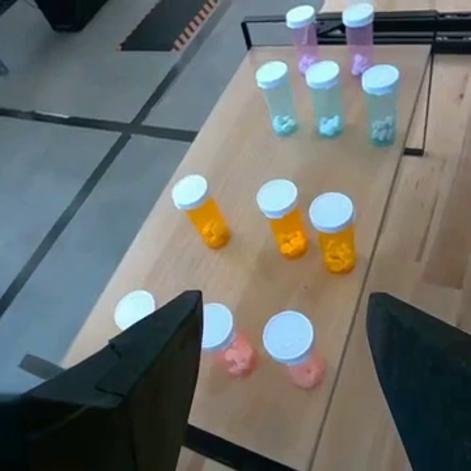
Along where the gripper points, the separation between its tips and the pink medicine bottle at pixel (287, 332) is 95 mm.
The TCP, moving up or down in the tool frame to center on the pink medicine bottle at pixel (287, 332), needs to go 67 mm down.
